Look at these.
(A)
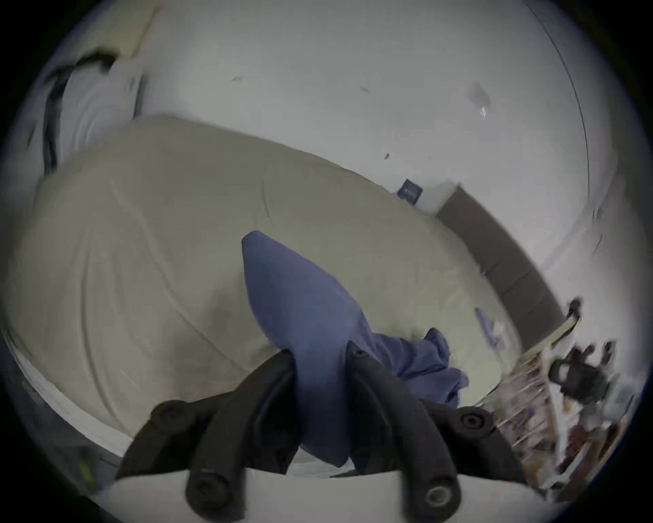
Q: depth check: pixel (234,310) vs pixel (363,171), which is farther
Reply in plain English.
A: I think pixel (363,171).
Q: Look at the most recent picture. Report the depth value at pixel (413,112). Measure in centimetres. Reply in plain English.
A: Pixel (413,112) sits about 82.8 centimetres away.
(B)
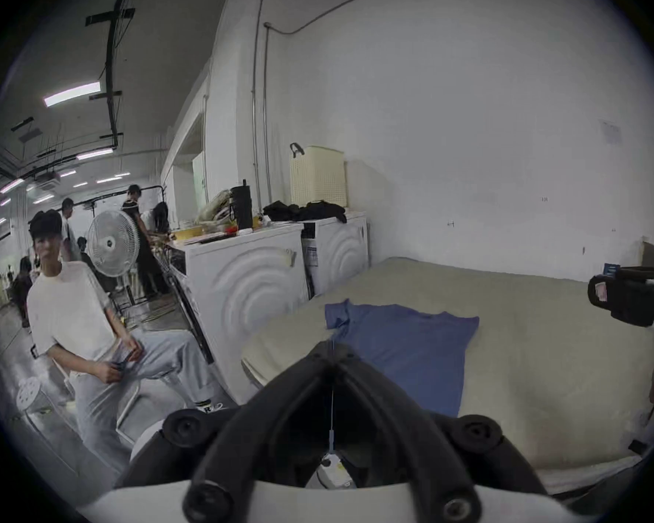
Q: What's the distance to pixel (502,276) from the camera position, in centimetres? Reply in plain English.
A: 91.8 centimetres.
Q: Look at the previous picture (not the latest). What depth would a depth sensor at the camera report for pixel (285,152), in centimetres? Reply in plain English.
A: Approximately 78.6 centimetres.
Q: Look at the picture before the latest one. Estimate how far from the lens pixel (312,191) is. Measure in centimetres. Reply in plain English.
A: 58.4 centimetres or so.
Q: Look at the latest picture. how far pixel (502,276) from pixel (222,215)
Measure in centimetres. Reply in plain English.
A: Roughly 162.5 centimetres.
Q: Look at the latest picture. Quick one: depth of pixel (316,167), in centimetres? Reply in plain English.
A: Approximately 130.6 centimetres.
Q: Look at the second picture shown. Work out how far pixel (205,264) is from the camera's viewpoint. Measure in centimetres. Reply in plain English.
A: 67.1 centimetres from the camera.
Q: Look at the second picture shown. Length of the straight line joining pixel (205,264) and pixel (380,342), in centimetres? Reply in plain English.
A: About 64.7 centimetres apart.
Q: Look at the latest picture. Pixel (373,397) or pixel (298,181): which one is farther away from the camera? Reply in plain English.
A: Pixel (298,181), I'd say.
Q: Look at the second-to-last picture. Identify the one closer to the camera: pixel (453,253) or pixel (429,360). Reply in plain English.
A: Pretty sure it's pixel (429,360).
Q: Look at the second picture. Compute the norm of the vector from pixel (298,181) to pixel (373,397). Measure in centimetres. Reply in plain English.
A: Roughly 147.3 centimetres in a straight line.
